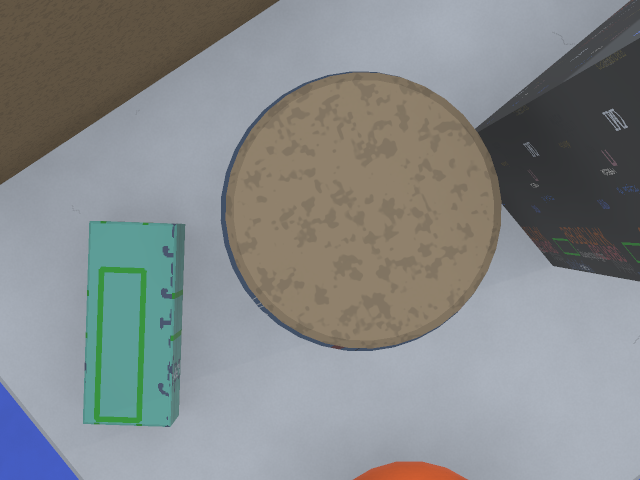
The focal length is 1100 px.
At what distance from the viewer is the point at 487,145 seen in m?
0.340

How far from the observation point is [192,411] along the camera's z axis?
400 millimetres

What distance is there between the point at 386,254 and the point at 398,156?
2.2 centimetres

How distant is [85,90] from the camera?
34.6 centimetres

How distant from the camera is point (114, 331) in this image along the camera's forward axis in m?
0.375

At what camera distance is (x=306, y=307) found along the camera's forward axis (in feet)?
0.817

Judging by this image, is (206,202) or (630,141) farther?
(206,202)

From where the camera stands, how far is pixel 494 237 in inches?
9.83

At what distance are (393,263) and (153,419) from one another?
0.157 meters

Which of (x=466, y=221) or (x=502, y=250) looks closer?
(x=466, y=221)

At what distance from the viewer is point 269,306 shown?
9.84 inches

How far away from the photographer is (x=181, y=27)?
34.6 cm

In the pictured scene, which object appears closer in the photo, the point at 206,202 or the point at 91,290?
the point at 91,290

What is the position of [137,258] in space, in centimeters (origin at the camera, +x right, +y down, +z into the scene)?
(-6.2, 0.6, 37.5)

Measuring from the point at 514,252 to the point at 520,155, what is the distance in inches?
3.83

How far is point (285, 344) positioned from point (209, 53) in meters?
0.109

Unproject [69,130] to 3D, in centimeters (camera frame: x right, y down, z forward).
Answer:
(-8.8, -3.8, 38.5)
